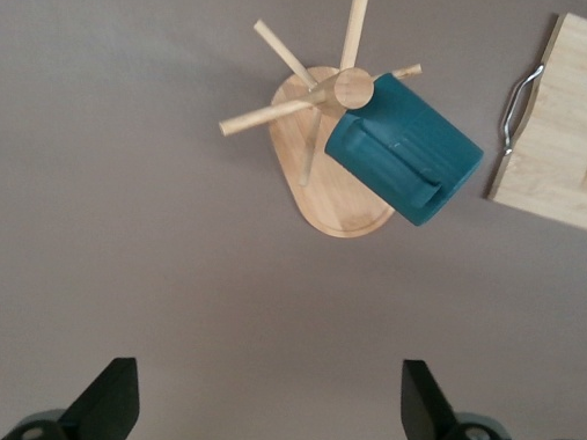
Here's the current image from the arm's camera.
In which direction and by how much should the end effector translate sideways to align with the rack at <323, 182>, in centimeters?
right: 4.2
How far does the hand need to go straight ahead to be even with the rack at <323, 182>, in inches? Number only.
16.1
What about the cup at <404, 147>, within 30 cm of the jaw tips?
yes
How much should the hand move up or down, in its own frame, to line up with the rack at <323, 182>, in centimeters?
up: 7.0
